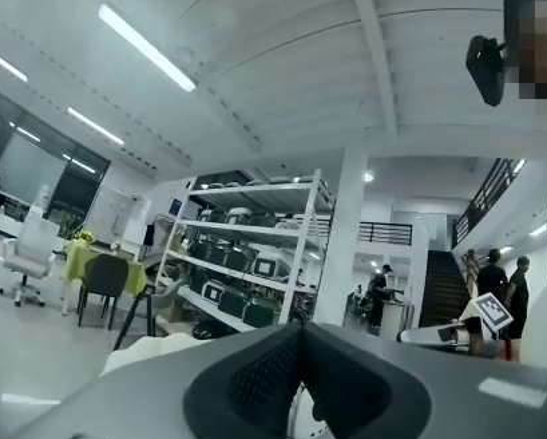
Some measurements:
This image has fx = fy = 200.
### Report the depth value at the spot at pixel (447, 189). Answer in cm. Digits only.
571

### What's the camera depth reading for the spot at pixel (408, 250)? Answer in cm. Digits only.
650

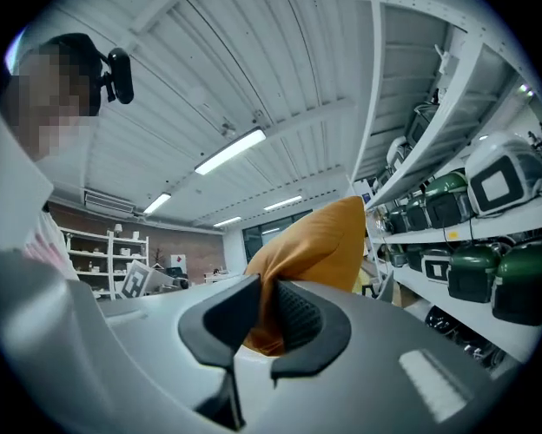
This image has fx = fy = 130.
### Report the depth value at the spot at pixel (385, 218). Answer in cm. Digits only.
119

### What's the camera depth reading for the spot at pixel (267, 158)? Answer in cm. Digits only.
247

